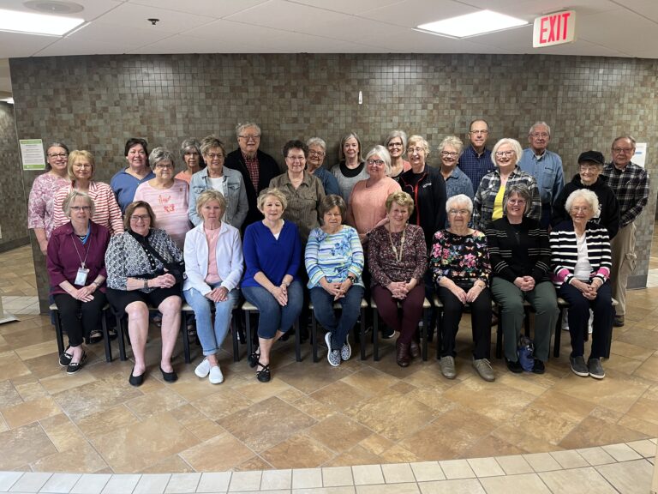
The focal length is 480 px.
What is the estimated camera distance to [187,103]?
460 cm

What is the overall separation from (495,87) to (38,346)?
4.80 metres

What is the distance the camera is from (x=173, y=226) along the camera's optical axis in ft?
12.6

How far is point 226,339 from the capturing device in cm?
422

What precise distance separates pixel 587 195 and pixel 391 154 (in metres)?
1.55

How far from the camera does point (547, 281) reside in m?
3.54

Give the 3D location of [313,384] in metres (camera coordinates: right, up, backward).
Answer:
(-0.11, -0.94, -3.31)

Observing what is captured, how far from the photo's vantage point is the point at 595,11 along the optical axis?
3.28 m

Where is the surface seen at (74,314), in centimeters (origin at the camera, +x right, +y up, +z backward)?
(-183, -49, -349)

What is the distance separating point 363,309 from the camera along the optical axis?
11.9ft

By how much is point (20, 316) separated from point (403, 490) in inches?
168

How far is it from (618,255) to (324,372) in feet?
8.99

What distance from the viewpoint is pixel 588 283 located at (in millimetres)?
3537

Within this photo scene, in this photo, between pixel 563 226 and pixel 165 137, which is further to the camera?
pixel 165 137

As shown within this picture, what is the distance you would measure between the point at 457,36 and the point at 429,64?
73 centimetres

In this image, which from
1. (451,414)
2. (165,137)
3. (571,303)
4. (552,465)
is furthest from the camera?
(165,137)

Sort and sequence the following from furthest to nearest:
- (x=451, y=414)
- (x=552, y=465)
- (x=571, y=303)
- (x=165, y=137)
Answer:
(x=165, y=137) → (x=571, y=303) → (x=451, y=414) → (x=552, y=465)

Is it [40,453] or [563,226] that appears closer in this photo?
[40,453]

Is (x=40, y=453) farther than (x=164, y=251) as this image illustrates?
No

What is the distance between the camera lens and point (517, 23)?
363cm

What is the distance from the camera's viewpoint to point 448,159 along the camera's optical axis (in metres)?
4.19

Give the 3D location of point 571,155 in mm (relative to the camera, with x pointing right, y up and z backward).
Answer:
(2538, 954, -5055)

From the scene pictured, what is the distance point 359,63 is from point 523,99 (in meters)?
1.69
